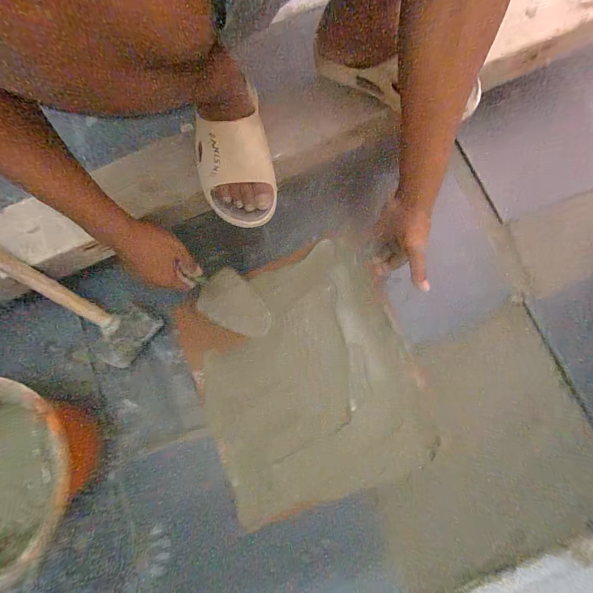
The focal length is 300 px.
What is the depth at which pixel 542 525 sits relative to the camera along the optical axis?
46.6 centimetres

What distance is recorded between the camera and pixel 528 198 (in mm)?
601

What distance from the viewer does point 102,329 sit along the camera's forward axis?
47.7cm

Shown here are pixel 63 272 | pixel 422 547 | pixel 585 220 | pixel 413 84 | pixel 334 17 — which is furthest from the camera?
pixel 585 220

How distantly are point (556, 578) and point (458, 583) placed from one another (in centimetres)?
13.3

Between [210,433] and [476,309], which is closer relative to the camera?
[210,433]

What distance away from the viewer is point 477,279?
0.58 m

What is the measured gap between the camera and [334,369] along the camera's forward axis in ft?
1.55

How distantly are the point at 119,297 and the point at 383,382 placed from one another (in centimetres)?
44.4

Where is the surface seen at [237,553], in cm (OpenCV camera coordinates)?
(-8.8, 37.9, 44.0)

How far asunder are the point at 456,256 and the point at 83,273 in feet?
2.21

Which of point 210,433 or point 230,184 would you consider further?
point 210,433

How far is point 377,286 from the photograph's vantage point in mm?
470

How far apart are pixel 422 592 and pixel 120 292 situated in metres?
0.67

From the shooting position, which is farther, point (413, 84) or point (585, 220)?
point (585, 220)

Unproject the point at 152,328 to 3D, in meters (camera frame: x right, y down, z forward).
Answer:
(-0.243, 0.055, 0.502)

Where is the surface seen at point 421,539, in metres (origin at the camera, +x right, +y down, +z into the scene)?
(0.214, 0.414, 0.507)

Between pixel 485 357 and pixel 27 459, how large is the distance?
78.3 centimetres

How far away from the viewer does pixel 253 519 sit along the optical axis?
454 millimetres

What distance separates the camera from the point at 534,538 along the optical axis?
0.46 metres

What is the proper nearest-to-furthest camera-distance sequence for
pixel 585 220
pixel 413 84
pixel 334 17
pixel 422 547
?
pixel 413 84 < pixel 334 17 < pixel 422 547 < pixel 585 220

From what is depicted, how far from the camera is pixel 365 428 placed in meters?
0.45

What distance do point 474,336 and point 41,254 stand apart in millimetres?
742
